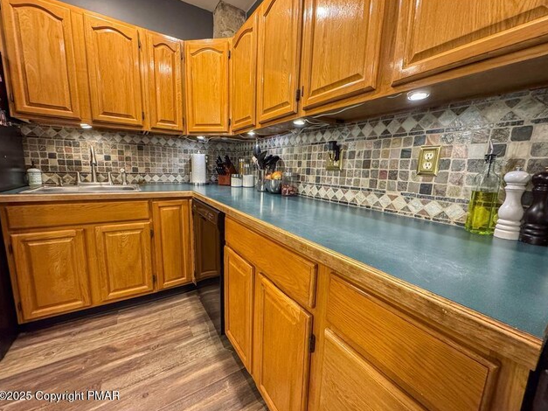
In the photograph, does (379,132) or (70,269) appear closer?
(379,132)

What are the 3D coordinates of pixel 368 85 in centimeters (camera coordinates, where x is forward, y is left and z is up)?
(79, -34, 43)

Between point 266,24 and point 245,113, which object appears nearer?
point 266,24

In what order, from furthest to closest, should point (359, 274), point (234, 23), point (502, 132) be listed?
point (234, 23), point (502, 132), point (359, 274)

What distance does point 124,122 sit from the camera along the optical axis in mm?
1715

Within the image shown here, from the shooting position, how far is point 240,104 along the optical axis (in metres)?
1.67

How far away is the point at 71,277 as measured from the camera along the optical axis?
1.45 metres

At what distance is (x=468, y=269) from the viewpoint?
475 millimetres

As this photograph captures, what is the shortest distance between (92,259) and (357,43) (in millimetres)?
1930

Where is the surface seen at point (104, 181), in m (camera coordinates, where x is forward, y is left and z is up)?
(1.94, 1.48, 0.21)

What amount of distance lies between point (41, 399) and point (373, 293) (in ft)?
5.09

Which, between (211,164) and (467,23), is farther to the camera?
(211,164)

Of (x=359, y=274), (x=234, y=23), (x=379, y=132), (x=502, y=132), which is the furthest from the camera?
(x=234, y=23)

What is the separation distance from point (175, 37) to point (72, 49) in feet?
2.75

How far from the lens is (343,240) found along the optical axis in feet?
2.11

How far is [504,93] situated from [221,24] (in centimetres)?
223

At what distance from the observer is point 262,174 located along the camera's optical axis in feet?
5.82

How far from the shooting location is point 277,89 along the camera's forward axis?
126 centimetres

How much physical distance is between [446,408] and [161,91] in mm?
2285

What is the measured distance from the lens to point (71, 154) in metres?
1.81

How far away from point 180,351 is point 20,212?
1220mm

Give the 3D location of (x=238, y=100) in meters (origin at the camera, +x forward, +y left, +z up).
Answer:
(1.70, 0.28, 0.81)

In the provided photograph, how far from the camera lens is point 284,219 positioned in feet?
2.82
